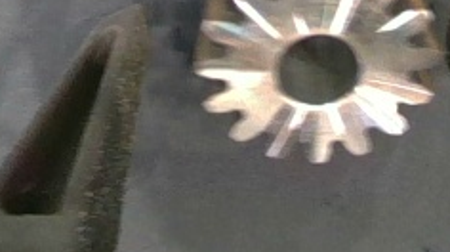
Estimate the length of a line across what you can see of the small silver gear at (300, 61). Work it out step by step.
True size ~ 4.1 cm
Edge pixels: (195, 69), (438, 52)
Apparent size = sqrt((438 - 195)**2 + (69 - 52)**2) = 244 px
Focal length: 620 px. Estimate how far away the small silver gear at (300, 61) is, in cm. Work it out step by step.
Depth = focal length * true size / apparent size = 620 * 4.1 / 244 = 10.4 cm
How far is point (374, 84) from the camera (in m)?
0.106
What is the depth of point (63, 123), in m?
0.094
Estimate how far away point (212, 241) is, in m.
0.165
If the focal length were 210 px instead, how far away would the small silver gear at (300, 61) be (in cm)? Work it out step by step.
Depth = focal length * true size / apparent size = 210 * 4.1 / 244 = 3.5 cm
